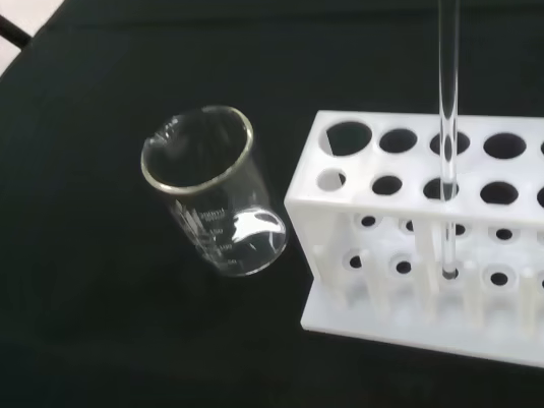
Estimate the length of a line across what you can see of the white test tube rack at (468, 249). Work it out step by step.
Physical size ≈ 13.2 cm
Opposite edges: (465, 354), (473, 117)
Apparent size = √((473 - 465)² + (354 - 117)²) = 237 px
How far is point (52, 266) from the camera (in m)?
0.456
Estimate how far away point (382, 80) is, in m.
0.517
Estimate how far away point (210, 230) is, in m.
0.372
